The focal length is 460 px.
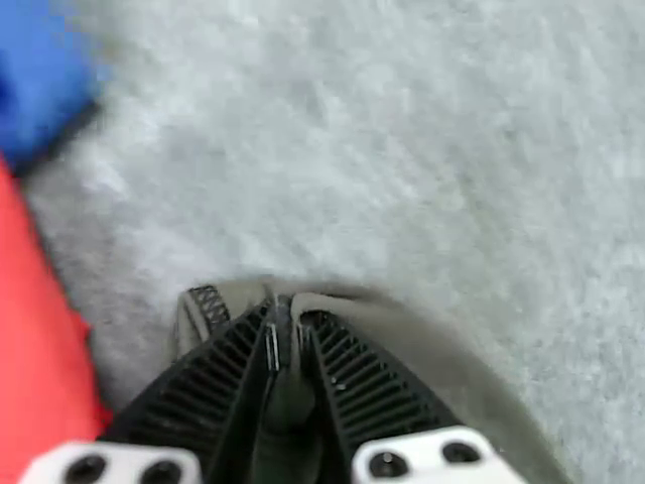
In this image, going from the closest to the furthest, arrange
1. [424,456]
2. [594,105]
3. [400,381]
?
[424,456], [400,381], [594,105]

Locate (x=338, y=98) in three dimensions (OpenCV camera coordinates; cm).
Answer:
(0.8, -3.9, 13.0)

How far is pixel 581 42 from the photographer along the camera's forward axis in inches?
5.66

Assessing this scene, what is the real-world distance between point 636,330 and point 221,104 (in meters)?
0.163

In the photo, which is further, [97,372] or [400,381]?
[97,372]

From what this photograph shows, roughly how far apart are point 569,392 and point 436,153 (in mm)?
99

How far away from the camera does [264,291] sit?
0.427ft

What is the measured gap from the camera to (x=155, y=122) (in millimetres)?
120

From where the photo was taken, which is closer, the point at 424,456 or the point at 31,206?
the point at 424,456

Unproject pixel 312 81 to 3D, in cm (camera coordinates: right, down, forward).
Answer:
(0.1, -4.3, 12.8)

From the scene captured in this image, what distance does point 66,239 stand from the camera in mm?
120

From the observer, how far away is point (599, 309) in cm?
16.2

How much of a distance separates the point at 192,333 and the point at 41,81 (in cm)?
6.9

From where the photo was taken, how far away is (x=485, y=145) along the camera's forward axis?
0.471 ft

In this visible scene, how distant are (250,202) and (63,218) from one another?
0.157 feet

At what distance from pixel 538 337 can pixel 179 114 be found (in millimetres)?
136

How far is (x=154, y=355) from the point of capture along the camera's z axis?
13.0 centimetres

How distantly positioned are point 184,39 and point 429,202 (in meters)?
0.083

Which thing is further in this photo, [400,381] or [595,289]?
[595,289]

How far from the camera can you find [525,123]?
5.72 inches

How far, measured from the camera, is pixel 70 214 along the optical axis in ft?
0.391

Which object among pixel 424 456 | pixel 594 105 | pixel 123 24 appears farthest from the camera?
pixel 594 105

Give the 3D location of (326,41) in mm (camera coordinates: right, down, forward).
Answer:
(4, -53, 127)
